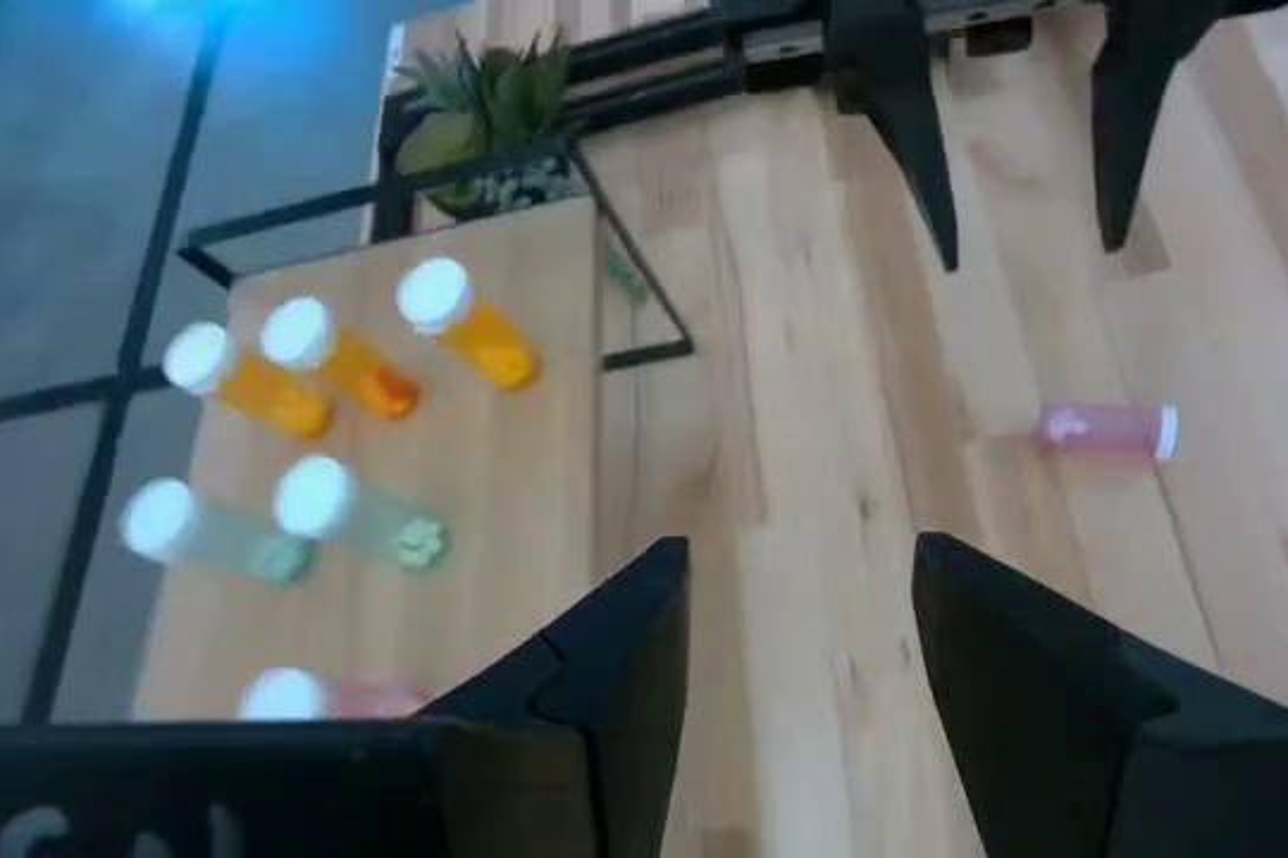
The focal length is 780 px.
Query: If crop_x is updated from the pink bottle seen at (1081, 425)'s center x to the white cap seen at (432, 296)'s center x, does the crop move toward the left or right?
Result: left
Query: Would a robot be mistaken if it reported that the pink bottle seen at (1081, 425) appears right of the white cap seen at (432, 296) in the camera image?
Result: no
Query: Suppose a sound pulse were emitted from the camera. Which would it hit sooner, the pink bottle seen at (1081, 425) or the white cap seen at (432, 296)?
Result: the white cap
